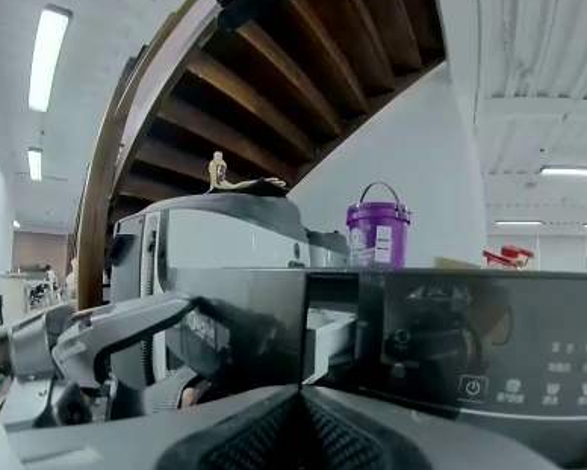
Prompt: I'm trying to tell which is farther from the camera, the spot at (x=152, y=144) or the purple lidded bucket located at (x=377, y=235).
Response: the spot at (x=152, y=144)

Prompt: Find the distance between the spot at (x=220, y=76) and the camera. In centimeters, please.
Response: ~108.6 cm

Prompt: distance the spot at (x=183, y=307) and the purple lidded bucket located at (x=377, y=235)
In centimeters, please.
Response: ~45.5 cm

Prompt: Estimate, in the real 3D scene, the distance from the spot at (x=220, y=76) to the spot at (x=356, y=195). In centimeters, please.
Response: ~118.9 cm

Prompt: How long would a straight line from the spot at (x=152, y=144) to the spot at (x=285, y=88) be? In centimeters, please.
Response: ~84.6 cm

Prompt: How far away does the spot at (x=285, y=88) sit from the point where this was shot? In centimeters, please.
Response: ~130.4 cm

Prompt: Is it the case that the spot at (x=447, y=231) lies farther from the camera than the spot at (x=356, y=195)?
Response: no

